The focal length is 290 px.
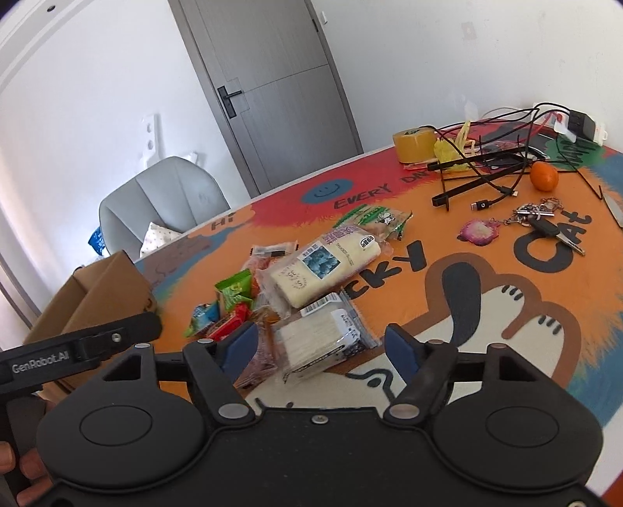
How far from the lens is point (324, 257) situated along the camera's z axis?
0.906ft

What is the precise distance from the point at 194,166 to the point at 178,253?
585 millimetres

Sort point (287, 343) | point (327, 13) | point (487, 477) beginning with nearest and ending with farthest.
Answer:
point (487, 477)
point (287, 343)
point (327, 13)

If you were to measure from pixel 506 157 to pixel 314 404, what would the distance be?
0.461 m

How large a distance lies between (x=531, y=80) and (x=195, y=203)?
1.144 meters

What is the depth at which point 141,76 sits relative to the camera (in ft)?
4.606

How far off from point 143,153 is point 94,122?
1.663 ft

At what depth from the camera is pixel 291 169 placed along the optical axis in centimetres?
202.2

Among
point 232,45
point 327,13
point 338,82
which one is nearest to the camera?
point 327,13

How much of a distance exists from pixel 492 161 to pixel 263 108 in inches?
68.38

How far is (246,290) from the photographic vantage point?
29.4 centimetres

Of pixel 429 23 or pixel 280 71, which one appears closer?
pixel 429 23

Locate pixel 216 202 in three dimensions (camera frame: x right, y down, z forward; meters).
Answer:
(-0.377, -0.201, 1.004)

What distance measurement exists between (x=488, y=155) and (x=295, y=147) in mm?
1725

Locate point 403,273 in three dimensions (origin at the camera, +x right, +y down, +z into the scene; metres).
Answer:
(0.082, 0.016, 0.278)

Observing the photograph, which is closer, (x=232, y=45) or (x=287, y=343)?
(x=287, y=343)

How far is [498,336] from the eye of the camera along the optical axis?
18.4 cm

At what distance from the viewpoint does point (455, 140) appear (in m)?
0.412

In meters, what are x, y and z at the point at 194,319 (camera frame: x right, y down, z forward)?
(-0.134, 0.067, 0.288)

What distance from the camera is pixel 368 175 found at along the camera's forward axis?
1.681 feet

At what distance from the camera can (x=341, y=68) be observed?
162.6 centimetres

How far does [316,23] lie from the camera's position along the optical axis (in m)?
1.512
